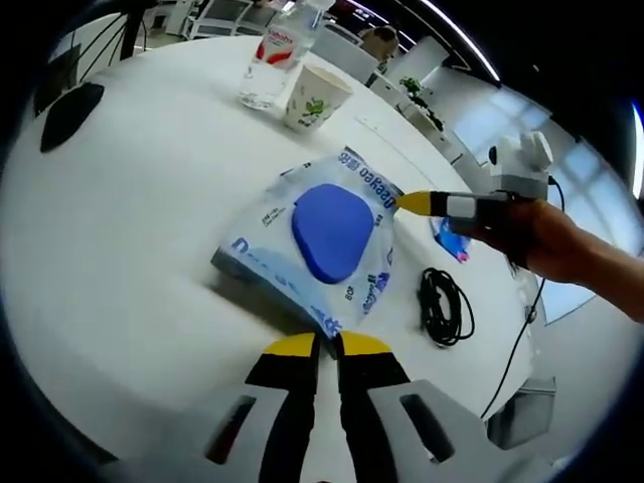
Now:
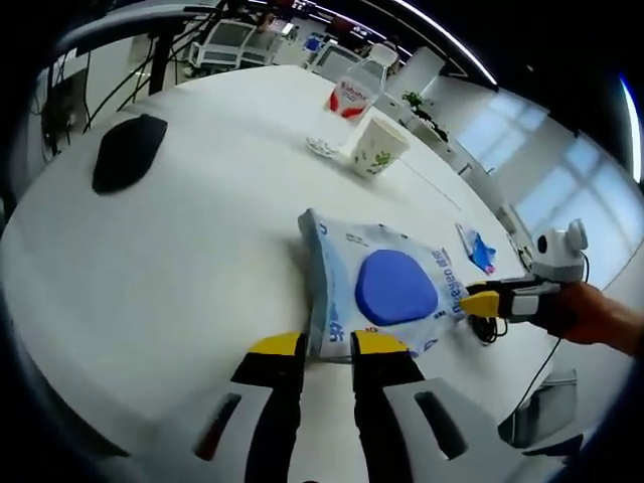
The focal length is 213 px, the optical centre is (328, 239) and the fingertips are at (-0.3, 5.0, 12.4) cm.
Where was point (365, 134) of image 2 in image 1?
[297, 82]
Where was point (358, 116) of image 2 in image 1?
[286, 61]
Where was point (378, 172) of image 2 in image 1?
[313, 124]
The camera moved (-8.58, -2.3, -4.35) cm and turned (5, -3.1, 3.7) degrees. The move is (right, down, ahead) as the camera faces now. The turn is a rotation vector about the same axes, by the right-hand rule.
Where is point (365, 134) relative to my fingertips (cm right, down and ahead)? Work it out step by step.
In image 1: (297, 82)
Lens distortion: too large to triangulate
Depth by eye ≈ 25.7 cm
Right of the camera ≈ 4.9 cm
Down from the camera ≈ -14.1 cm
Offset = (right, down, depth) - fingertips = (4.9, -14.1, 25.7) - (-0.3, 5.0, 12.4) = (5.2, -19.1, 13.3) cm
Between the fingers? no
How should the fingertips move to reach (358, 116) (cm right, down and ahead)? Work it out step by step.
In image 1: (286, 61)
Lens distortion: too large to triangulate
Depth by eye ≈ 23.2 cm
Right of the camera ≈ 3.7 cm
Down from the camera ≈ -15.4 cm
Offset = (right, down, depth) - fingertips = (3.7, -15.4, 23.2) - (-0.3, 5.0, 12.4) = (4.0, -20.4, 10.8) cm
Between the fingers? no
